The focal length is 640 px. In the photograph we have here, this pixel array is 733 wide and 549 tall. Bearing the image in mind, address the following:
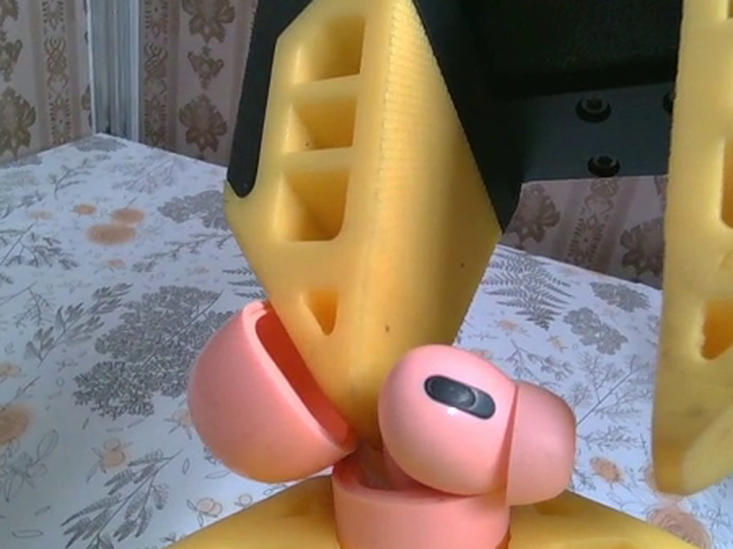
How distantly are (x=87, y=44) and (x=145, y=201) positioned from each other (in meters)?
0.269

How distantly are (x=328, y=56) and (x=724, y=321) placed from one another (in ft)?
0.211

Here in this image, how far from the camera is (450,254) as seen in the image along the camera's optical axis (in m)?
0.102

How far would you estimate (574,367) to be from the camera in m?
0.500

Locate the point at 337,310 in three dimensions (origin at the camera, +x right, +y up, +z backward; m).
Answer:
(-0.003, -0.004, -0.079)

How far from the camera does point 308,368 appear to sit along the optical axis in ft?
0.256

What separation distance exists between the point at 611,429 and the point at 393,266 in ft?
1.344

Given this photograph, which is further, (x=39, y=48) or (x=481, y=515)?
(x=39, y=48)

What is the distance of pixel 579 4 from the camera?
0.105 meters

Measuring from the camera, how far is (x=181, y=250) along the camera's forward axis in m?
0.568

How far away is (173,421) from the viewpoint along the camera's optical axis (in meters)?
0.385

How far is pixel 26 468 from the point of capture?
339 millimetres

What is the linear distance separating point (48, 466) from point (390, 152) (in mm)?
331

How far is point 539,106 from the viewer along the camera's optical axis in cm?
12.2

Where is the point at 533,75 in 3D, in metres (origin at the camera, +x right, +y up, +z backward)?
(0.032, 0.038, -0.119)

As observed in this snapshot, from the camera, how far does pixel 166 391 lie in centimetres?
40.6

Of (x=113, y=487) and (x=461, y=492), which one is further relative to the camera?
(x=113, y=487)

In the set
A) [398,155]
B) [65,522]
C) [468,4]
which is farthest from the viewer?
[65,522]

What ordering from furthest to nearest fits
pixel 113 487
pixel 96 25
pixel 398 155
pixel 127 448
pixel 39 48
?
pixel 96 25, pixel 39 48, pixel 127 448, pixel 113 487, pixel 398 155

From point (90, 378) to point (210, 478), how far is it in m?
0.113

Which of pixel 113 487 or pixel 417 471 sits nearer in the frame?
pixel 417 471

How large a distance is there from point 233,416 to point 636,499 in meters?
0.383

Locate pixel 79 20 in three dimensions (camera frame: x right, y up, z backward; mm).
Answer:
(-332, 295, -757)
